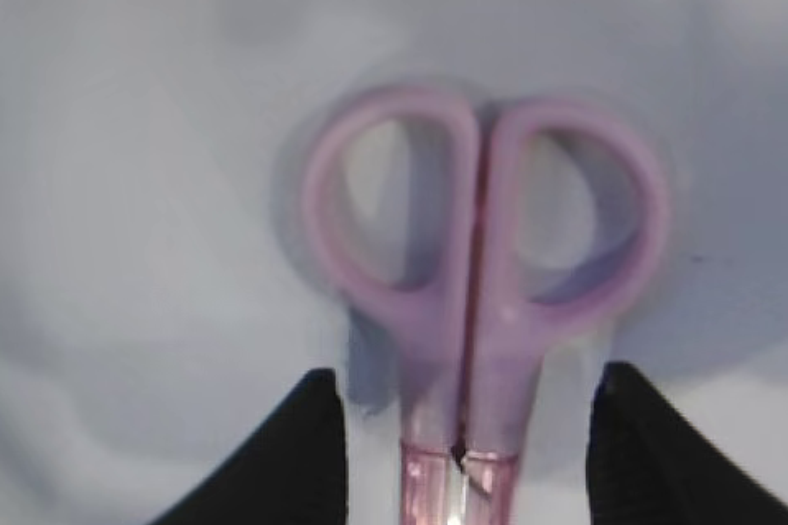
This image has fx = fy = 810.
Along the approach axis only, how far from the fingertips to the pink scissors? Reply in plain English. I'd say 5mm.
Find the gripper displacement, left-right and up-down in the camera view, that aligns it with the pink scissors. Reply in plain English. That's 2mm to the right and 5mm up.
